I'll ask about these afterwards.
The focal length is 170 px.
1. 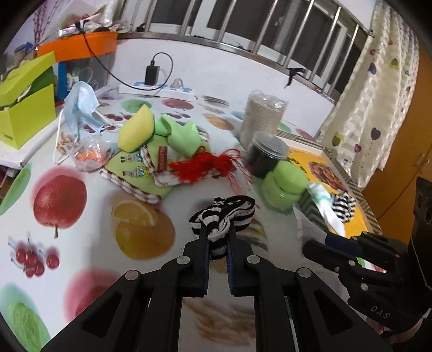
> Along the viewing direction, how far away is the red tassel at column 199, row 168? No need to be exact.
22 centimetres
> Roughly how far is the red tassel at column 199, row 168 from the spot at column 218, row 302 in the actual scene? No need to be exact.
16 centimetres
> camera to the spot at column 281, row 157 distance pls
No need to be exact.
25 centimetres
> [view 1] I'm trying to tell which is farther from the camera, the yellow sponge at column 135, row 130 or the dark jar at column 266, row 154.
the dark jar
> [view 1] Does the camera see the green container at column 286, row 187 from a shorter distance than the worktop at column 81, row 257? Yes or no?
no
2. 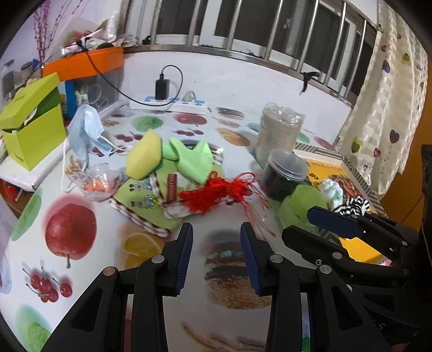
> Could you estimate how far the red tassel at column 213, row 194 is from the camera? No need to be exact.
21 centimetres
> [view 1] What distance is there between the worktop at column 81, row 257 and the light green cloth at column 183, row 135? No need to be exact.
19 centimetres
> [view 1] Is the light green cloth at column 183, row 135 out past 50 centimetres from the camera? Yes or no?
no
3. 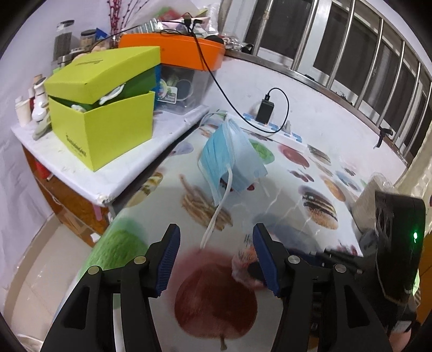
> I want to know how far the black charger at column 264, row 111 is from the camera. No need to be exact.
43 centimetres
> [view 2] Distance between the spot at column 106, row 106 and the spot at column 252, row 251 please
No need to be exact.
64 centimetres
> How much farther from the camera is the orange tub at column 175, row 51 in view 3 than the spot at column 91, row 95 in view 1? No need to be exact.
8 centimetres
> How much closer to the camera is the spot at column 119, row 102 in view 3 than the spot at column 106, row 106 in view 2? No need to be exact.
27 centimetres
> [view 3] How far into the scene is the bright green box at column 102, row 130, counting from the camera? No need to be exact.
19 centimetres
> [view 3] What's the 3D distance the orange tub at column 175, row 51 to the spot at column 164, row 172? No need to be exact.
28 centimetres
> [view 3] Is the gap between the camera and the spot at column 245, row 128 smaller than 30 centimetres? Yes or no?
no
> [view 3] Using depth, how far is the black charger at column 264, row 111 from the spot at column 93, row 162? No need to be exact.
43 centimetres
